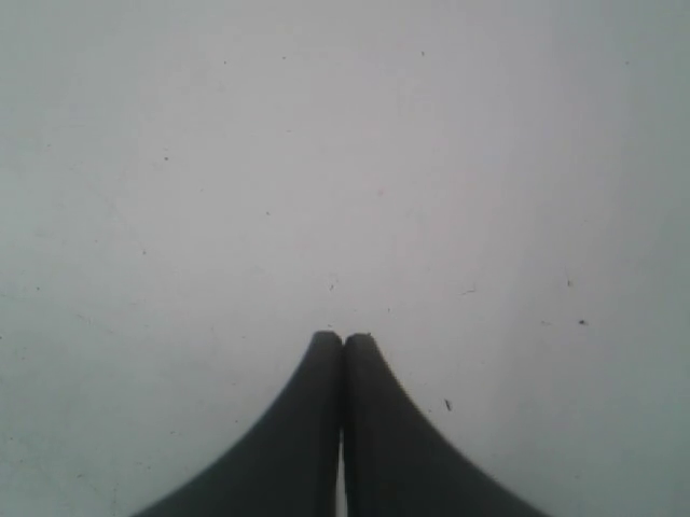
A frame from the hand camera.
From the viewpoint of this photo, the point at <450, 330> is 0.25 metres away.
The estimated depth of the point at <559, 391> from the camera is 0.25 metres.
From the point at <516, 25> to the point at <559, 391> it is 0.19 metres.
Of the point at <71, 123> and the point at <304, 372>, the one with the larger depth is the point at <71, 123>.
